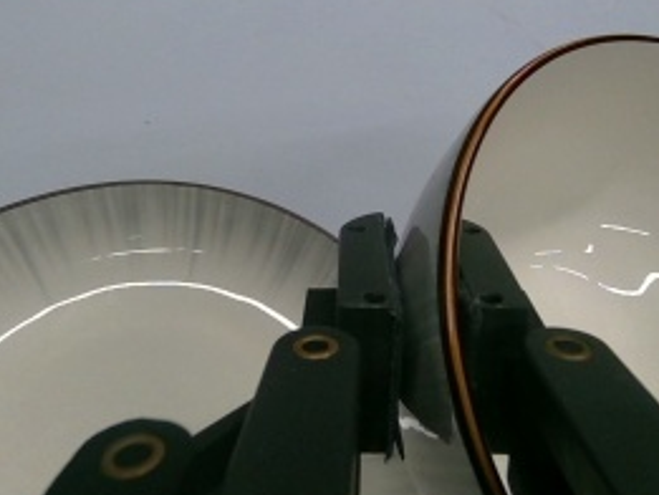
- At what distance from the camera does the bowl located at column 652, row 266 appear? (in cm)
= 12.0
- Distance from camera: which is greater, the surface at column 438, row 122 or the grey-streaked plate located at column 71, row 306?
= surface at column 438, row 122
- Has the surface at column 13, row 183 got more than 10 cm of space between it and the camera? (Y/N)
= Y
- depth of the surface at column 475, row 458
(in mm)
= 61
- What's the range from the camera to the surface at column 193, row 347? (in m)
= 0.185
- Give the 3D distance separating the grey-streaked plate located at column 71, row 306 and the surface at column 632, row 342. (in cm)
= 16.6
